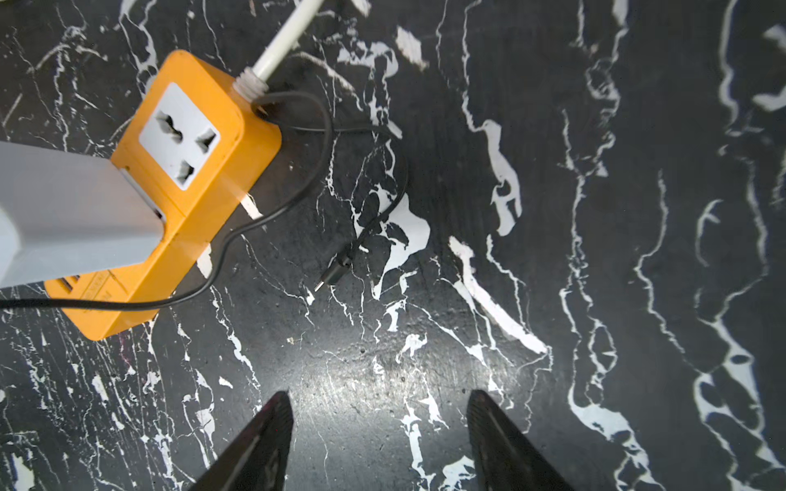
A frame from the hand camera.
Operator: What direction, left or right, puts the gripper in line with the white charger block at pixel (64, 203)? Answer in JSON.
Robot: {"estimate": "left"}
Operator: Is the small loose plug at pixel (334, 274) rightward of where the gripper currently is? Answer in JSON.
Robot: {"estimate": false}
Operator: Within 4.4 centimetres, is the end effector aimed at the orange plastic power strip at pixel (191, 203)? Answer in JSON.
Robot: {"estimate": false}
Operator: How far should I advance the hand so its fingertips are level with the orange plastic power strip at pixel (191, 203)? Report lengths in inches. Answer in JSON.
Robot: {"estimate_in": 2.8}
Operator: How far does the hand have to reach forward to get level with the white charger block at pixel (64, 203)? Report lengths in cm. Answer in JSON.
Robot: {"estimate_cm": 3.9}
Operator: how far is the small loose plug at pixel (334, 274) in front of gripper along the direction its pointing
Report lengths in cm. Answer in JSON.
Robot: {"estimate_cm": 7.2}
